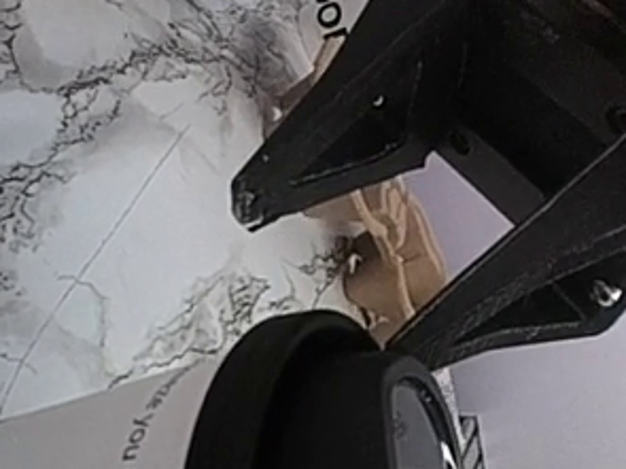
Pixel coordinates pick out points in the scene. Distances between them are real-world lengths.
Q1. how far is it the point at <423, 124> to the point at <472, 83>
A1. About 1.8 cm.

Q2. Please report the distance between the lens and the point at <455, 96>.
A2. Somewhere near 20.0 cm.

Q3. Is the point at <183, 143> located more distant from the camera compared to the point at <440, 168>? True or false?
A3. false

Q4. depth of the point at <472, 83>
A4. It's 19.6 cm away.

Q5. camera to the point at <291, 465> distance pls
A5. The camera is 9.6 cm from the point at <291, 465>.

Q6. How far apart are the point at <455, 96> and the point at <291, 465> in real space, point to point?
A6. Around 13.3 cm.

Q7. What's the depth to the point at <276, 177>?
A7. The point at <276, 177> sits about 15.9 cm away.

